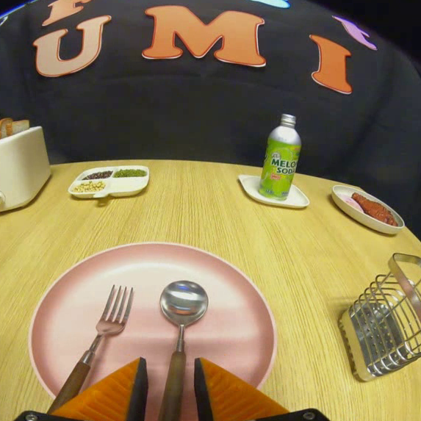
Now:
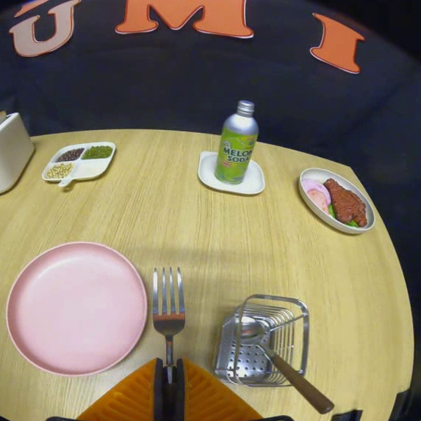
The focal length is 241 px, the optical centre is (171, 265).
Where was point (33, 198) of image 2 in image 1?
[57, 213]
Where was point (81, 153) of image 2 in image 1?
[111, 174]
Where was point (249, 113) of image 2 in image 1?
[292, 124]
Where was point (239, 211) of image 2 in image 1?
[298, 221]
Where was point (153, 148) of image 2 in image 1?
[185, 173]
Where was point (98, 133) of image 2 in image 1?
[122, 161]
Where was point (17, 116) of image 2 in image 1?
[39, 129]
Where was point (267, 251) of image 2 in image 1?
[340, 253]
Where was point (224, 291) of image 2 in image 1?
[324, 291]
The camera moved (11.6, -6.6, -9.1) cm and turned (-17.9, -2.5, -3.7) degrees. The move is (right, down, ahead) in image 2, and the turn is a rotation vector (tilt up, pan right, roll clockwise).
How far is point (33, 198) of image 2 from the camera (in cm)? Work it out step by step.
Same point in image 1: (57, 213)
Lens distortion: too large to triangulate
Depth ≈ 41.6 cm
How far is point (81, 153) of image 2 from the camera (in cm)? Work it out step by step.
Same point in image 1: (111, 174)
Lens distortion: too large to triangulate
Depth ≈ 46.7 cm
